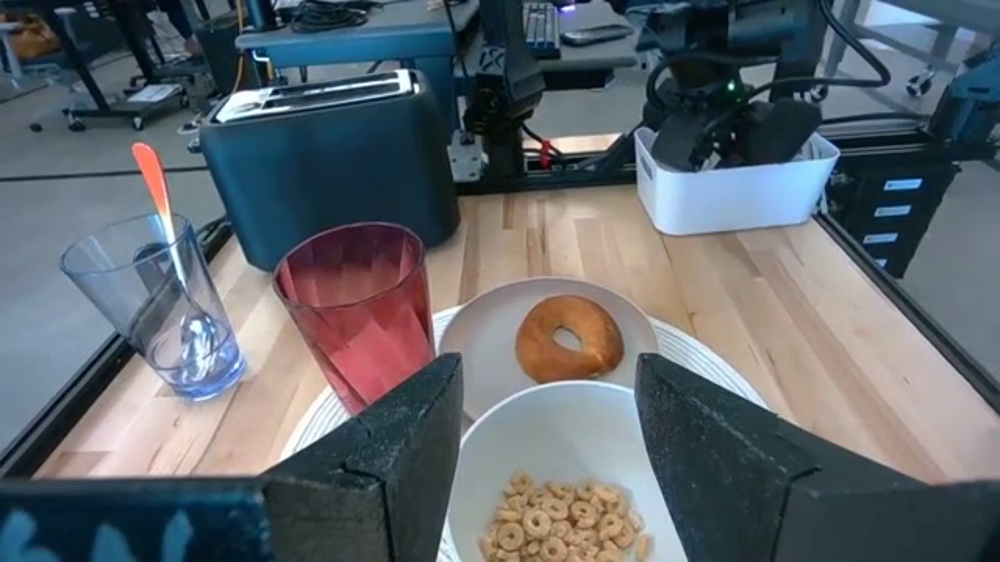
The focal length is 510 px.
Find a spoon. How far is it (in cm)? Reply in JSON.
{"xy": [169, 250], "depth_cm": 37.0}
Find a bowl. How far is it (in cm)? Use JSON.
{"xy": [563, 469], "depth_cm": 32.6}
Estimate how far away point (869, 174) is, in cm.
66.9
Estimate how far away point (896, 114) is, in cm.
74.0
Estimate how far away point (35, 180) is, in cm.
316.9
